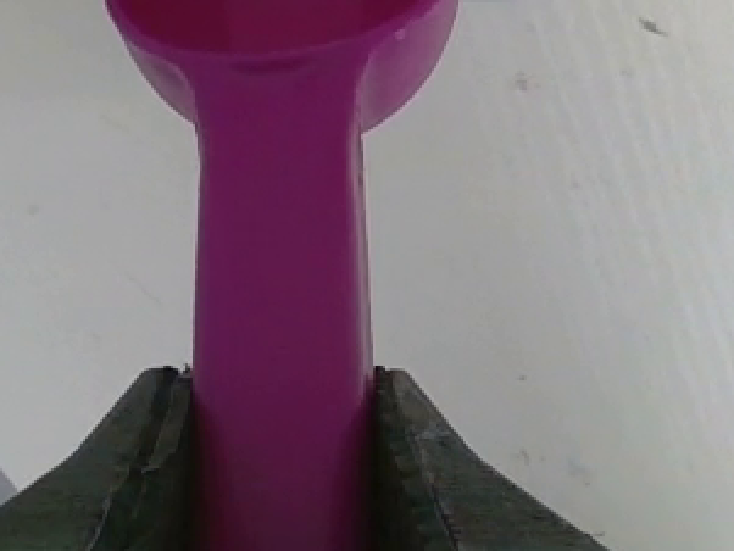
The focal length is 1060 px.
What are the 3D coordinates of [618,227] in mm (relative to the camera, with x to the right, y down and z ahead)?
(71, -14, 308)

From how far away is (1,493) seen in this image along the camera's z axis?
18.15 inches

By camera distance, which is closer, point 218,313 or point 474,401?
point 218,313

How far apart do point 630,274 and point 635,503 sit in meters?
0.10

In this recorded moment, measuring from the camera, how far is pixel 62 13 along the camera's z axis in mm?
297

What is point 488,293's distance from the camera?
33.3cm

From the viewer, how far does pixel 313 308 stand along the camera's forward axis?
119 mm

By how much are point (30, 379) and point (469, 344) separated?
0.17 m

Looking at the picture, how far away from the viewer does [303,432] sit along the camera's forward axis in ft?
0.39

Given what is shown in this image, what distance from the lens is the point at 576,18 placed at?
270 millimetres

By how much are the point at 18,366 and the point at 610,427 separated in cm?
22.0

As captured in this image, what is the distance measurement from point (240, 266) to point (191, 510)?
0.03 meters

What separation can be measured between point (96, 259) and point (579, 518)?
0.20 m

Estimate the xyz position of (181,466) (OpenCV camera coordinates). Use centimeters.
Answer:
(-1.9, 2.0, 10.9)

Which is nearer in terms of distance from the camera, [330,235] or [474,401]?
[330,235]

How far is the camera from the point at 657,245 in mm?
310

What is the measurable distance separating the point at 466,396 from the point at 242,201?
0.25 metres

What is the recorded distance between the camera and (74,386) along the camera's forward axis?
15.80 inches

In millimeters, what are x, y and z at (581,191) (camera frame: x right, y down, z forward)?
(60, -24, 303)

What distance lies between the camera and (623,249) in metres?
0.31
